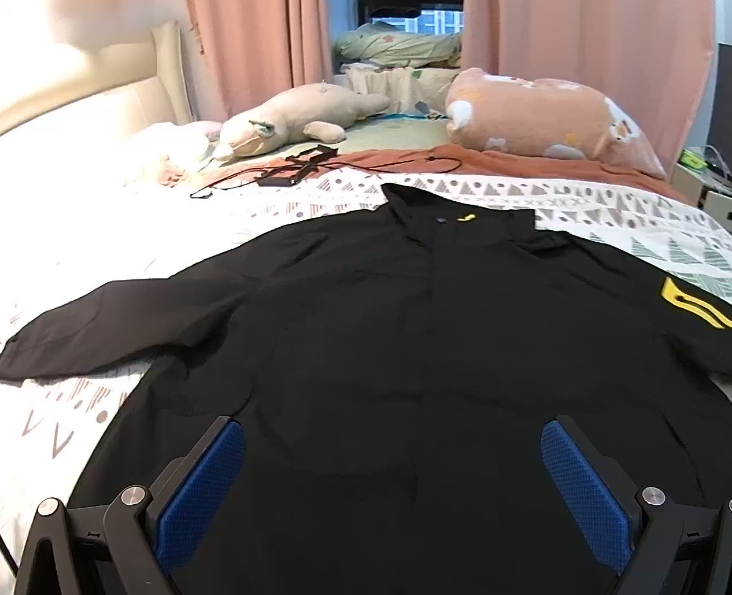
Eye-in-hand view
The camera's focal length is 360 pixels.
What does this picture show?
A black jacket is spread out on a bed in front of two gripper fingers with blue pads, with plush toys and pink curtains behind it.

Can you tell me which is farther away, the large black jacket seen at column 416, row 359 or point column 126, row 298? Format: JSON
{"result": "point column 126, row 298"}

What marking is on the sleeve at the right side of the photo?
It has a yellow stripe-like marking.

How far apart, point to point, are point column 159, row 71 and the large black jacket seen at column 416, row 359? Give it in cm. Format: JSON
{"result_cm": 173.3}

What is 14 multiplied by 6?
14 multiplied by 6 is 84.

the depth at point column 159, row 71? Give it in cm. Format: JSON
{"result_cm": 117.9}

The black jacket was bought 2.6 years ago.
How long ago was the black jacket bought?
2.6 years ago

